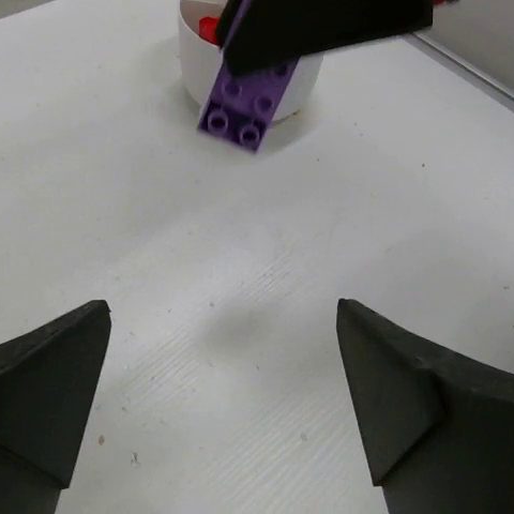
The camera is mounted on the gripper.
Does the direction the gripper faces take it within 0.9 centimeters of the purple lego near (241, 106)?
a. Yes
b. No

b. No

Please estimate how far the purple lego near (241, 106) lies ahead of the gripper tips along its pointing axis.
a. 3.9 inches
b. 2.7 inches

a. 3.9 inches

